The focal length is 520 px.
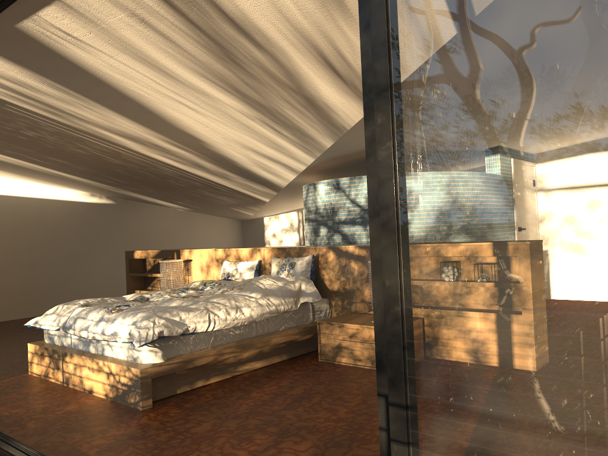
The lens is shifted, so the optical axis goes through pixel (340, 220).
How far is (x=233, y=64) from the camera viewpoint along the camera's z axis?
3.61 metres

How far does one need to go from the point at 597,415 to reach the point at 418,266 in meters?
0.47

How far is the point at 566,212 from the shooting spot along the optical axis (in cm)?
104

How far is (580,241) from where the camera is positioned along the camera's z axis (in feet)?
3.37

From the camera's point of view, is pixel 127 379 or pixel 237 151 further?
pixel 237 151

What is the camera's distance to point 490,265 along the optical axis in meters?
1.14

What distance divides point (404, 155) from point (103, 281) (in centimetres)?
898

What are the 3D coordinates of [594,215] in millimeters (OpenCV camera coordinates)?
(488, -8, 1010)

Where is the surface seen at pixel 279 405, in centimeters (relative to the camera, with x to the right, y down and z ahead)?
(-40, 121, 342)

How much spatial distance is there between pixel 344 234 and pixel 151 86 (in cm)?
277

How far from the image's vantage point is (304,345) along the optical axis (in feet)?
15.8

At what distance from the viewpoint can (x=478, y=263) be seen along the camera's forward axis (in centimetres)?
116

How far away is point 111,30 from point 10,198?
20.0 ft

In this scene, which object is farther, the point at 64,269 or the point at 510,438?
the point at 64,269

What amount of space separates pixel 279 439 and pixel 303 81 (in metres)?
2.41

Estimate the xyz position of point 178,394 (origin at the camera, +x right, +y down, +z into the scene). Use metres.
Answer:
(-1.17, 1.25, 3.77)

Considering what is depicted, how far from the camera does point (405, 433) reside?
1274 millimetres

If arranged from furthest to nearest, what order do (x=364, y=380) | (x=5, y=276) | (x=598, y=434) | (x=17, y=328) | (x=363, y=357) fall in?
(x=5, y=276) → (x=17, y=328) → (x=363, y=357) → (x=364, y=380) → (x=598, y=434)

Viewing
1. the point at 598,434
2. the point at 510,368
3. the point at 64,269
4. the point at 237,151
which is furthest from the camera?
the point at 64,269

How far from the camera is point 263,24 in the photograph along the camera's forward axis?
10.0 ft

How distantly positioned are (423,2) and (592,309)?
2.55 ft

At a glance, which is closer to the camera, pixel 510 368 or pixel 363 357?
pixel 510 368

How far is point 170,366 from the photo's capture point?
3.63m
